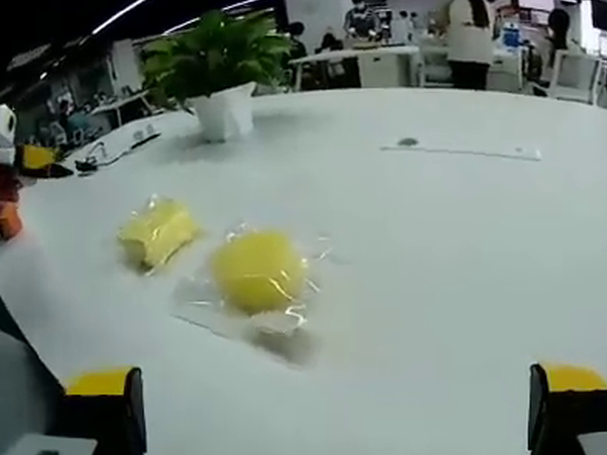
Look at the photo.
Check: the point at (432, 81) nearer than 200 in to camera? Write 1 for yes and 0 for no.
1

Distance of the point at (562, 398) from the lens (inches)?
2.4 in

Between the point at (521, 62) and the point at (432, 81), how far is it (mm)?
929 mm

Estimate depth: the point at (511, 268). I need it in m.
0.265 m

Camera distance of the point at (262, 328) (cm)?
25.8 cm

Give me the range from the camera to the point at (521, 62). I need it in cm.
220.3 cm

